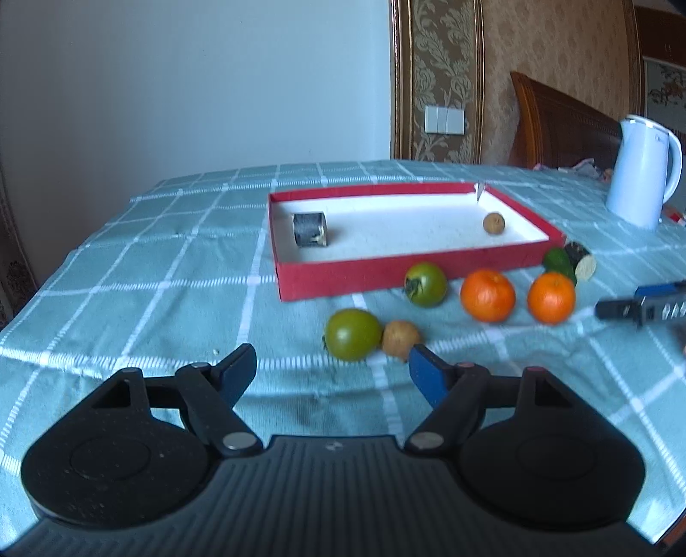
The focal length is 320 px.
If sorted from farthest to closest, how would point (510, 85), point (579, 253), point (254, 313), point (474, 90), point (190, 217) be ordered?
point (510, 85) → point (474, 90) → point (190, 217) → point (579, 253) → point (254, 313)

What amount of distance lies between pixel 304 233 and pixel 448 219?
8.10 inches

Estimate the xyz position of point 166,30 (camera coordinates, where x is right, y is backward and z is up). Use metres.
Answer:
(-0.455, -0.595, 0.656)

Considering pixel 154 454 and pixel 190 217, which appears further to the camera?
pixel 190 217

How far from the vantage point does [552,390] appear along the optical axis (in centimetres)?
7.4

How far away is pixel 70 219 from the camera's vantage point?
2.337 feet

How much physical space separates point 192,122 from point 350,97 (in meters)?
0.47

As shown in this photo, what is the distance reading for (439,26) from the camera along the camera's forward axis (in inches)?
30.52

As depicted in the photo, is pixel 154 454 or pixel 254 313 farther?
pixel 254 313

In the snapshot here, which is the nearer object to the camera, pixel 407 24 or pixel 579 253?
pixel 579 253

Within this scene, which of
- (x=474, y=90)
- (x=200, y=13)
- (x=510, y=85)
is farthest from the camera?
(x=510, y=85)

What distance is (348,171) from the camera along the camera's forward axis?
0.64m

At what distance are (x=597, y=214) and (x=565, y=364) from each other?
504mm

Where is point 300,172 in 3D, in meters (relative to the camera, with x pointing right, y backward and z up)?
(-0.068, -0.635, 0.203)

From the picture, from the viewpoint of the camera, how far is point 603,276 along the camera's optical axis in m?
0.28

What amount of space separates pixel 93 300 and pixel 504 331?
0.37 meters

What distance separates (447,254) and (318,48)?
825 millimetres

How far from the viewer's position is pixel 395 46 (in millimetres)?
760

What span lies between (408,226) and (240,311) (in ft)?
0.75

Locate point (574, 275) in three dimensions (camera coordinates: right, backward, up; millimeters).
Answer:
(224, -235, -5)

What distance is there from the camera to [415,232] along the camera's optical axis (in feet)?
1.20

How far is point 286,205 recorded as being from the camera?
39.9 cm

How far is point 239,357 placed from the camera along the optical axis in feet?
0.40
